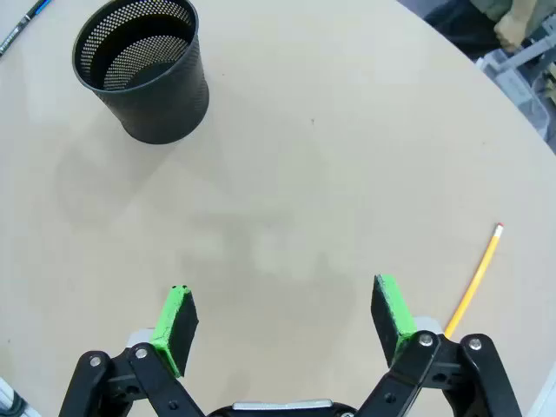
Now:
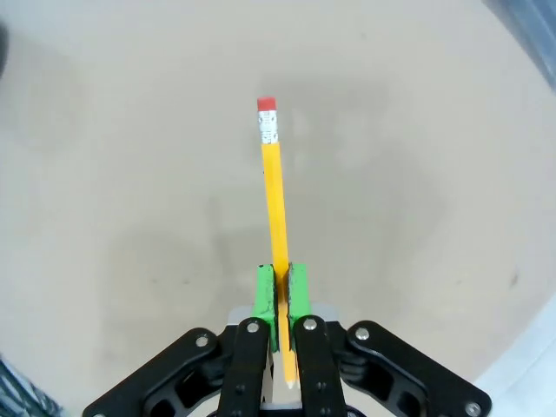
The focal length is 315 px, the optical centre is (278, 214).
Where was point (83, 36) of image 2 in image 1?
[315, 110]
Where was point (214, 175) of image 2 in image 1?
[425, 229]
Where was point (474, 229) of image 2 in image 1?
[541, 249]
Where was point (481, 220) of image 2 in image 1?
[543, 243]
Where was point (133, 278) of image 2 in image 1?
[358, 325]
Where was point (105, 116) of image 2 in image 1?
[344, 183]
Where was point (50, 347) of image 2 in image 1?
out of view
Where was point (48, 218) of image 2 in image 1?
[266, 278]
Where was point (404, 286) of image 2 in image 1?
[516, 293]
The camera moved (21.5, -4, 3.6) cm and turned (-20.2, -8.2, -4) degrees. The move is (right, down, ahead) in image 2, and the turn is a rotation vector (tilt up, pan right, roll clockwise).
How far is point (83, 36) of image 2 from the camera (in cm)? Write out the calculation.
Same point in image 1: (315, 110)
Lens distortion: too large to triangulate
Depth by eye ≈ 17.0 cm
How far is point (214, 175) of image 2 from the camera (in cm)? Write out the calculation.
Same point in image 1: (425, 229)
Lens distortion: too large to triangulate
Depth by eye ≈ 20.1 cm
